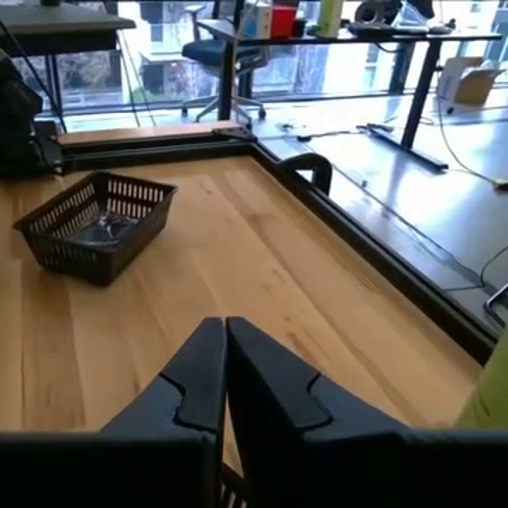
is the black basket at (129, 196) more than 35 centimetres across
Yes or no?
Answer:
No
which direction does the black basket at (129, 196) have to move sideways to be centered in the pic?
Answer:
Right
